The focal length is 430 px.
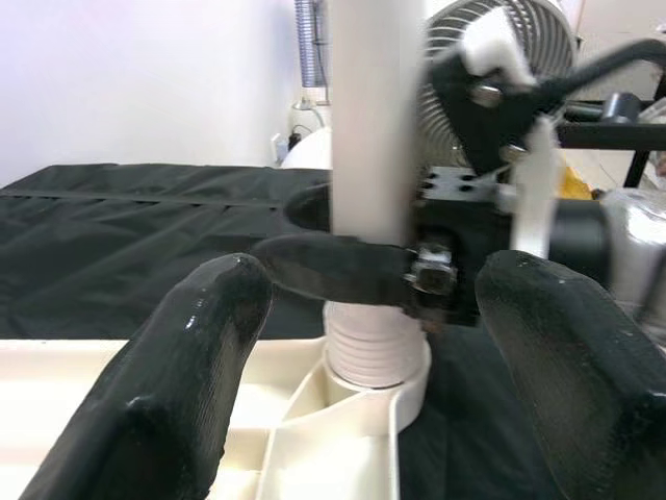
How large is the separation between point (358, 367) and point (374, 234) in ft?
0.21

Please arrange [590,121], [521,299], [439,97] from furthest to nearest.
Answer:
[590,121] > [439,97] > [521,299]

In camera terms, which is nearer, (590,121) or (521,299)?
(521,299)

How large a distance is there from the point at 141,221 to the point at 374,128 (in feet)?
1.04

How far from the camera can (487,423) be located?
19.5 cm

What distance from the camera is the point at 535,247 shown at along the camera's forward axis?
0.14m

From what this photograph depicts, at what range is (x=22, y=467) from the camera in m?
0.20

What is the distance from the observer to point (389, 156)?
142 millimetres

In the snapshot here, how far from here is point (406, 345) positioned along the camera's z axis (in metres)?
0.18

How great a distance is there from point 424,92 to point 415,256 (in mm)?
55

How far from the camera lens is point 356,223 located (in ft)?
0.51

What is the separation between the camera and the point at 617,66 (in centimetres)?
12.0

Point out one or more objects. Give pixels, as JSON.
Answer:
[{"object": "fan", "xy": [551, 50]}]

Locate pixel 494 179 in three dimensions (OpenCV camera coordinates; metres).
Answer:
(0.057, -0.026, 0.154)

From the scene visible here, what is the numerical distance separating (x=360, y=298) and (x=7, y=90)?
0.53 m

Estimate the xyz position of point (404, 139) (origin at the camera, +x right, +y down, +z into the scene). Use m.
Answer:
(0.022, -0.037, 0.141)

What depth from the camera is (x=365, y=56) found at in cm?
12.8

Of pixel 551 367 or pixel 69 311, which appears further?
pixel 69 311
